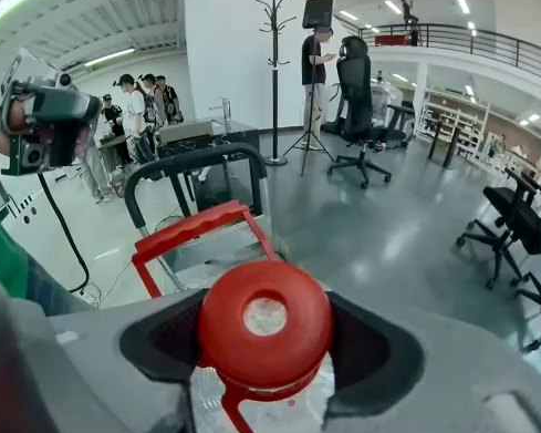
In the depth comparison of the spot at pixel (376, 84) and the spot at pixel (332, 123), the closer one is the spot at pixel (376, 84).
In the depth comparison of the spot at pixel (203, 209) and the spot at pixel (228, 173), the closer one is the spot at pixel (203, 209).
In the depth comparison of the spot at pixel (315, 223) and the spot at pixel (342, 251), the closer one is the spot at pixel (342, 251).
From the lens, the spot at pixel (205, 257) is about 689 millimetres away.
Going straight from the spot at pixel (332, 123) to the spot at pixel (203, 209) covers 3066 millimetres.
From the spot at pixel (376, 84) to the spot at pixel (315, 223) it is 2579 millimetres.
